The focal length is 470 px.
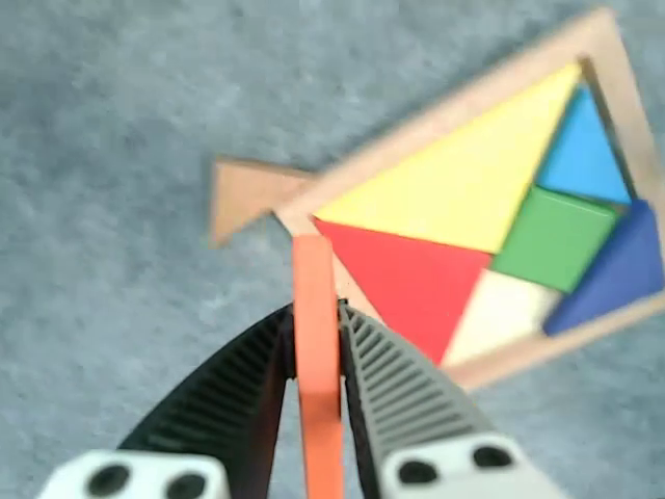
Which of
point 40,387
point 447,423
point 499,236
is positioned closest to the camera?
point 447,423

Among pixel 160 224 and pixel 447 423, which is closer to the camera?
pixel 447 423

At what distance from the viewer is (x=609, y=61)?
0.471 feet

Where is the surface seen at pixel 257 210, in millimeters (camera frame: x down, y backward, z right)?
(-14, -167, -26)

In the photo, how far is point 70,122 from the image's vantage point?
0.16 m

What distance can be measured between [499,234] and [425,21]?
0.249 feet

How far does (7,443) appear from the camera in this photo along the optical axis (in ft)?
0.78

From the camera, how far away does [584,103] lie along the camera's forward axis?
0.15 metres

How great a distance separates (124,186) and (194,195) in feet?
0.08

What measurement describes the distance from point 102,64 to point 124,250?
0.222ft

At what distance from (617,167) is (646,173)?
1.1cm

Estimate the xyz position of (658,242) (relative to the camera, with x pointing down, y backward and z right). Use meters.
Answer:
(-0.003, -0.172, 0.120)

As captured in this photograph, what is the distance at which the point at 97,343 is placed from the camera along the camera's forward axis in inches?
8.09

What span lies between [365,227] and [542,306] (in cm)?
8.4

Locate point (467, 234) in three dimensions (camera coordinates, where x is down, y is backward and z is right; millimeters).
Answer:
(-6, -170, 49)

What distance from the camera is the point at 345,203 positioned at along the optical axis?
0.17 meters

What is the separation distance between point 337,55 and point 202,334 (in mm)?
126

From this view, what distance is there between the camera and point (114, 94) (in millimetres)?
156

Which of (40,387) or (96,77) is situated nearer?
(96,77)

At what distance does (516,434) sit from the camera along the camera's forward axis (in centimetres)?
23.3

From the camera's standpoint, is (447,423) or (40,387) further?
(40,387)

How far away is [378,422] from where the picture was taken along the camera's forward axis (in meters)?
0.08

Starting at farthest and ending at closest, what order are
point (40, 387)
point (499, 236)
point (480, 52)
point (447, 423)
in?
point (40, 387)
point (499, 236)
point (480, 52)
point (447, 423)
